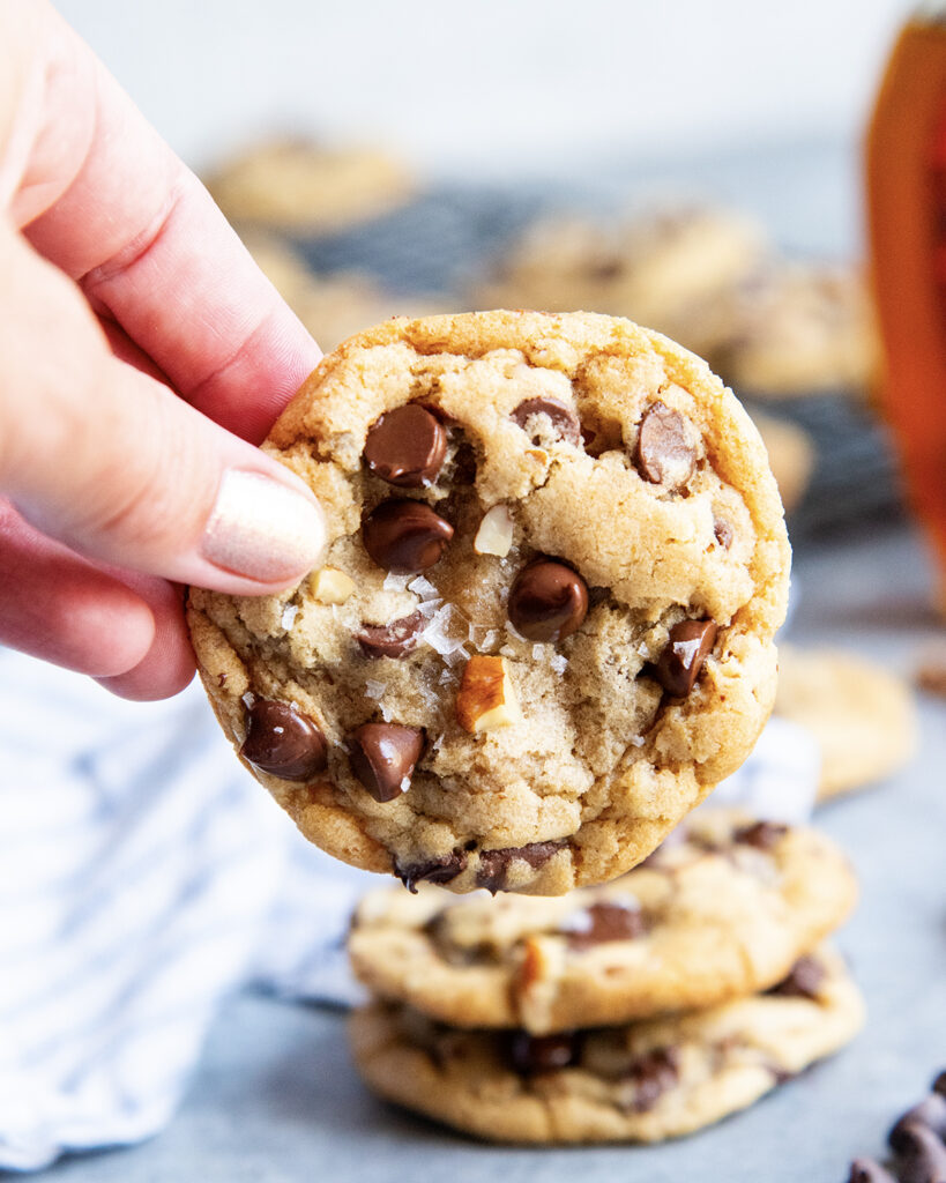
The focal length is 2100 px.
(1) What is the distance between the stacked cookie at [611, 990] and the chocolate chip cookie at [509, 601], measured point to point, in mm?
Solution: 78
(2) What is the distance between the blurred cookie in background at [608, 1063] and the chocolate chip at [406, 536], measured point to point, in mm?
Solution: 108
(3) What is the distance between the surface at [594, 516] and the surface at [557, 776], measured point to point, in mm?
Solution: 32
(4) What is the distance between the surface at [876, 964] and the surface at [503, 341], measured point to point, in mm?
Solution: 143
(5) Quick one: depth of the chocolate chip cookie at [509, 601], in mm?
Solution: 247
(6) 200 millimetres: is the stacked cookie at [611, 990] farther than that from the camera?
Solution: Yep.
(7) How far away does the chocolate chip at [406, 536] sit from the point where this was shot, in mm?
Solution: 243
